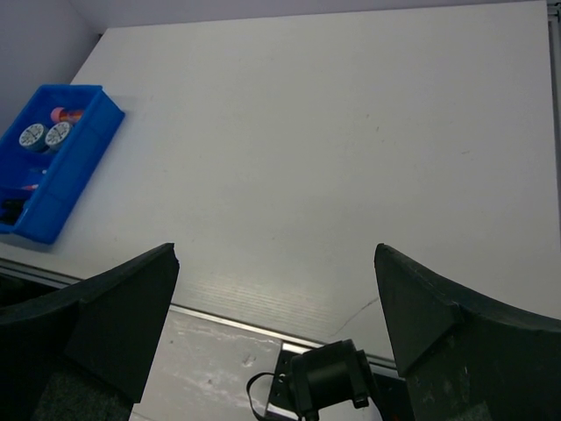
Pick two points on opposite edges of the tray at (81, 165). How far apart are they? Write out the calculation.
Actual span ≈ 35.1 cm
Edge pixels: (3, 233), (86, 85)
Span in the image = √((86 − 3)² + (233 − 85)²) = 170 px
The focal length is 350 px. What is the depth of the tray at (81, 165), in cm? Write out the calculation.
Depth = focal length × actual span ÷ span in the image = 350 × 35.1 ÷ 170 = 72.3 cm
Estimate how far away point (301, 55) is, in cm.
74.4
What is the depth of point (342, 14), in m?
0.773
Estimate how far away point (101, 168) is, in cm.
74.0
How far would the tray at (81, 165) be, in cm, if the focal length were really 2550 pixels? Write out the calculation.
Depth = focal length × actual span ÷ span in the image = 2550 × 35.1 ÷ 170 = 526.5 cm
